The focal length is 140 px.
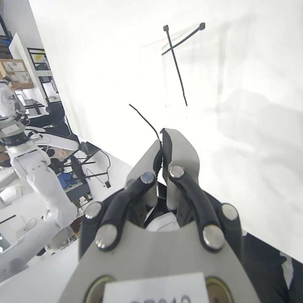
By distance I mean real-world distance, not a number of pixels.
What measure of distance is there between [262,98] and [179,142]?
110 mm

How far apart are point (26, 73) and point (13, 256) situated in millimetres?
1604

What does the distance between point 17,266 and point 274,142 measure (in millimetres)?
854

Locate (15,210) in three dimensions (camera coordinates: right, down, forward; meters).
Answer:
(-3.192, 1.367, 4.027)

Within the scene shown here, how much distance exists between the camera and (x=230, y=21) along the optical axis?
0.121 meters

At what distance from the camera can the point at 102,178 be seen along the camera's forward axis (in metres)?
2.820

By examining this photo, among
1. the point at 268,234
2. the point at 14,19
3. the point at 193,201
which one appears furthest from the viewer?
the point at 14,19

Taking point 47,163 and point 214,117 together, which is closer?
point 214,117

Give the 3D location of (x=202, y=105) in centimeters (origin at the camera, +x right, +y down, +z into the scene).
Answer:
(7.3, -6.7, 18.3)

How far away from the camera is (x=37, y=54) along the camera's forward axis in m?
2.226

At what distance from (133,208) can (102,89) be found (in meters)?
0.395

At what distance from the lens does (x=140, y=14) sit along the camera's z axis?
203 mm

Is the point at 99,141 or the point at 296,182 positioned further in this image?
the point at 99,141

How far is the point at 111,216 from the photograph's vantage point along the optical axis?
0.070 metres

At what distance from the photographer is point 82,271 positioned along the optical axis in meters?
0.058

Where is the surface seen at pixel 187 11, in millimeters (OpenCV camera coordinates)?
(45, -175, 150)

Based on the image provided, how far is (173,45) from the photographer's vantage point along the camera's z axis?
16.5 centimetres

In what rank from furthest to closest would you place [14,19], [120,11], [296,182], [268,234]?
[14,19]
[120,11]
[268,234]
[296,182]

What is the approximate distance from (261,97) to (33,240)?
0.857 m

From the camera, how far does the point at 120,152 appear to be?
1.561 feet

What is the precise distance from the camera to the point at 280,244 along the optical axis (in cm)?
17.0

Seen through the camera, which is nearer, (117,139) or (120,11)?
(120,11)

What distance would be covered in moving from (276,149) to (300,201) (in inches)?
2.52
